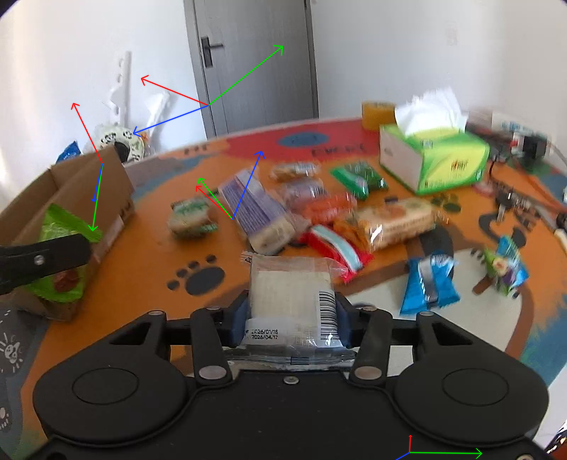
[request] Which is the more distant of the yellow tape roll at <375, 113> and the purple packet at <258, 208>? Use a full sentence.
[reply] In this photo, of the yellow tape roll at <375, 113> and the purple packet at <258, 208>, the more distant one is the yellow tape roll.
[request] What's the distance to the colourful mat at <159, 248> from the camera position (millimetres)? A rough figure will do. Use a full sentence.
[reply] In camera coordinates, the colourful mat at <159, 248> has a depth of 262 millimeters.
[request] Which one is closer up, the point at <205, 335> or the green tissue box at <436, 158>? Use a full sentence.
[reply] Between the green tissue box at <436, 158> and the point at <205, 335>, the nearer to the camera turns out to be the point at <205, 335>.
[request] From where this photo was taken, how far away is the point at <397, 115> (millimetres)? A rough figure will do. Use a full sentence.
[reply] Measured from the camera, the point at <397, 115> is 290 millimeters away.
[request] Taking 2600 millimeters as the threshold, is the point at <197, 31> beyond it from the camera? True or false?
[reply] false
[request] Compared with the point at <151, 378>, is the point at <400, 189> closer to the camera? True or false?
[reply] false
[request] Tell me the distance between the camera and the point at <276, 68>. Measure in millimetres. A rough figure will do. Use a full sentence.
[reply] Along the camera's viewing axis, the point at <276, 68> is 1636 millimeters out.
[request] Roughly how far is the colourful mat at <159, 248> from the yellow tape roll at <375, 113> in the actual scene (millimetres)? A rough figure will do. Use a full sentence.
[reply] A string stretched from the colourful mat at <159, 248> to the yellow tape roll at <375, 113> would measure 456 millimeters.
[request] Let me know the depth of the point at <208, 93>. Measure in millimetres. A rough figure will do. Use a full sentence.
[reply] The estimated depth of the point at <208, 93> from the camera is 1612 millimeters.
